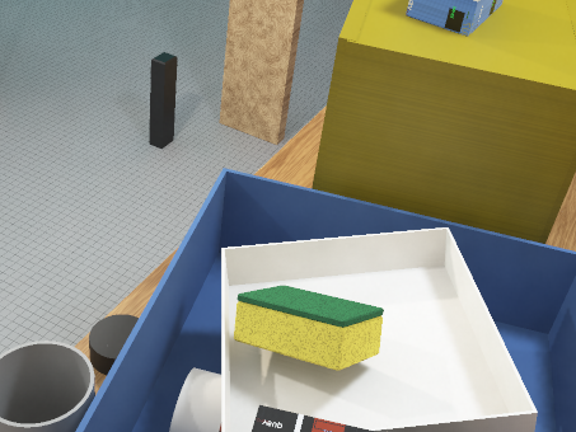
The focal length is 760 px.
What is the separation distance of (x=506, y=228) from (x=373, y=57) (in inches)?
9.53

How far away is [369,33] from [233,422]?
394 mm

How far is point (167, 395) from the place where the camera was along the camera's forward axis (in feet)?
2.38

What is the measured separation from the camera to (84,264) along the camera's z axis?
5.975 feet

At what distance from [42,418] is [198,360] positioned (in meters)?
0.16

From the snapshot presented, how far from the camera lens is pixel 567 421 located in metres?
0.72

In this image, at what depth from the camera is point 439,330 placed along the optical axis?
0.69 m

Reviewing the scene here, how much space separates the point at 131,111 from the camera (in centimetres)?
239.6

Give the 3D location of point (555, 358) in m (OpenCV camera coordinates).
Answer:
(0.286, 0.153, 0.809)

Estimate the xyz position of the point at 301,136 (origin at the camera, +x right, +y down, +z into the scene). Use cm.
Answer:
(2.1, -11.9, 113.3)

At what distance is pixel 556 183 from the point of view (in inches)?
30.39

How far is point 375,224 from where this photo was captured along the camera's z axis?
0.82m

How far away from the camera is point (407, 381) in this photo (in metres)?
0.64

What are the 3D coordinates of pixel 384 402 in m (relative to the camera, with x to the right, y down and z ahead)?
(0.078, 0.151, 0.619)

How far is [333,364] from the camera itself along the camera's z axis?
0.59m
